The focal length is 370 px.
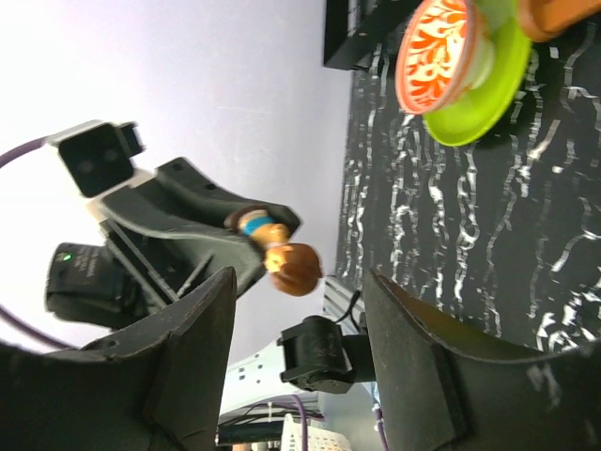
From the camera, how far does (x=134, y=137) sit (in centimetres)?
26.1

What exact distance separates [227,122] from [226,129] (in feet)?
0.04

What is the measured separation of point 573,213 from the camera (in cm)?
26.9

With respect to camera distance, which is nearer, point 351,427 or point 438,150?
point 438,150

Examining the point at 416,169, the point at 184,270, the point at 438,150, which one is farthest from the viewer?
the point at 416,169

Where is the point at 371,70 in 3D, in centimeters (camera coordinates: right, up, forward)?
(11.6, 27.4, 63.2)

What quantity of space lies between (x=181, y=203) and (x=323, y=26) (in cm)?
56.5

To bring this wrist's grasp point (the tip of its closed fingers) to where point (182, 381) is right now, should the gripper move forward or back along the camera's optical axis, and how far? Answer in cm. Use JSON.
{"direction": "back", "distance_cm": 6.5}

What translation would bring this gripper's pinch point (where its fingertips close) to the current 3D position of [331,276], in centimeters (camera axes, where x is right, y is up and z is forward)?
(6.0, -8.3, 65.2)

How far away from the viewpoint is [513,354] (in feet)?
0.21

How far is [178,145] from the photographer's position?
0.70 m

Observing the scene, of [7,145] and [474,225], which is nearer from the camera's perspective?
[474,225]

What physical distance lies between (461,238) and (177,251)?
29.5 cm

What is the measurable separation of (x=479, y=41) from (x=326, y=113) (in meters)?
0.47

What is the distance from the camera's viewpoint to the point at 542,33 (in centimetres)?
27.2

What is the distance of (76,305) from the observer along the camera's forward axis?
278mm

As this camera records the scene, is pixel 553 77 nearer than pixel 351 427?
Yes

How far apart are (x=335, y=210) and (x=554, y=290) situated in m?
0.52

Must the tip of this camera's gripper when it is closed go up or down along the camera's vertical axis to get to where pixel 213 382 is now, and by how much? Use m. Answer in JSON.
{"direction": "down", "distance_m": 0.027}

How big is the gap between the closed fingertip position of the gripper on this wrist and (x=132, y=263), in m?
0.14

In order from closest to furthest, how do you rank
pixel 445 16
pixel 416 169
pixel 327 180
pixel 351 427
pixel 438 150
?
pixel 445 16 < pixel 438 150 < pixel 416 169 < pixel 351 427 < pixel 327 180

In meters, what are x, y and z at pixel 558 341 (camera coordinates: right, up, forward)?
(0.192, -0.085, 0.275)

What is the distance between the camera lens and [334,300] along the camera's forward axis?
0.73 metres

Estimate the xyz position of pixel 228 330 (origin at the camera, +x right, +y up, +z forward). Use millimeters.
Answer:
(-27, -37, 134)

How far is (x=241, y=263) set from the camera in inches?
7.11

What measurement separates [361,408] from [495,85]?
1.648ft

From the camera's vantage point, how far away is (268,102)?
0.73 m
